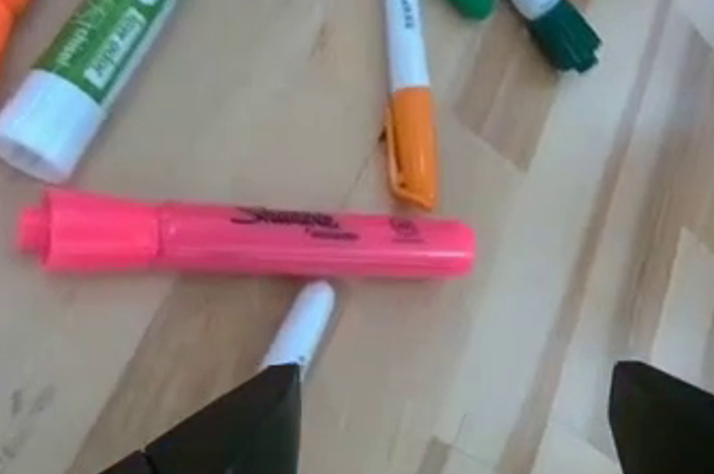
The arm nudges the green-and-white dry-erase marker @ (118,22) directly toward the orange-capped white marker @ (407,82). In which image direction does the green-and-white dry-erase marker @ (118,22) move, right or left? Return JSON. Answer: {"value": "right"}
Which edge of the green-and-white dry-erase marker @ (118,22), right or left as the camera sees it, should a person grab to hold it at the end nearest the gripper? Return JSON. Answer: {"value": "right"}
